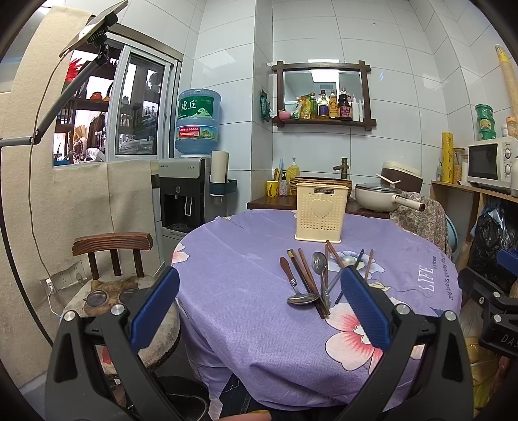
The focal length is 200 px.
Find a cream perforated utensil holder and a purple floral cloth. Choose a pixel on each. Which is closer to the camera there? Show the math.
Cream perforated utensil holder: at (320, 203), depth ≈ 50.9 cm
Purple floral cloth: at (294, 360), depth ≈ 17.1 cm
Comparison: 17.1 < 50.9
Answer: purple floral cloth
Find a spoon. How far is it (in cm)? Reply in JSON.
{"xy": [299, 299], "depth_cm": 26.6}
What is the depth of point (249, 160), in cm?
115.2
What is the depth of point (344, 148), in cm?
130.3
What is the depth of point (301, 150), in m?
1.421
